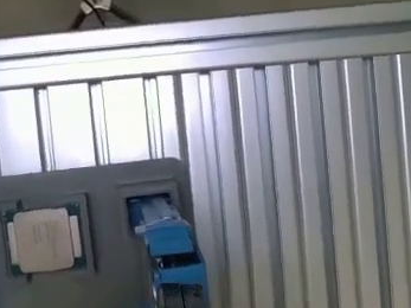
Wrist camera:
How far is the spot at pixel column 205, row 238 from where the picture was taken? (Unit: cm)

34.1

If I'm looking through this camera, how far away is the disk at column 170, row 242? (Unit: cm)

17.7

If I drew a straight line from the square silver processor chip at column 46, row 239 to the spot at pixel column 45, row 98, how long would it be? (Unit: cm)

10.0

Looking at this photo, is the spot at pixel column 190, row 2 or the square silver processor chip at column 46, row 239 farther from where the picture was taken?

spot at pixel column 190, row 2

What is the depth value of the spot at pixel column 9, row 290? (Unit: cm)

31.5

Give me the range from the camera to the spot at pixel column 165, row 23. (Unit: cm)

33.3

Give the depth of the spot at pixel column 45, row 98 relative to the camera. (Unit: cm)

32.3

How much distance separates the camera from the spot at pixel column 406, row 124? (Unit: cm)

36.3

